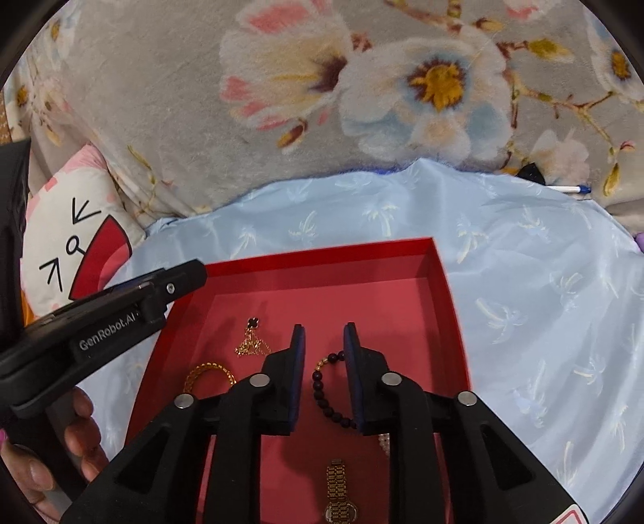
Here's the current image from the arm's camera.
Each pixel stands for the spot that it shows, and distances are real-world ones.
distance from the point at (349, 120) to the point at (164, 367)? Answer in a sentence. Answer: The point at (349, 120) and the point at (164, 367) are 13.2 inches apart.
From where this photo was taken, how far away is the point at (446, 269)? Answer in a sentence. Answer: The range from the camera to the point at (446, 269) is 8.3 inches.
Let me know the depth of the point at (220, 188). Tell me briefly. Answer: The point at (220, 188) is at a depth of 15.1 inches.
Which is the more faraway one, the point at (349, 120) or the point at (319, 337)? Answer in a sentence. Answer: Of the point at (349, 120) and the point at (319, 337), the camera is farther from the point at (349, 120).
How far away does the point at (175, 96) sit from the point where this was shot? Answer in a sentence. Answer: From where the picture was taken, the point at (175, 96) is about 9.2 inches away.
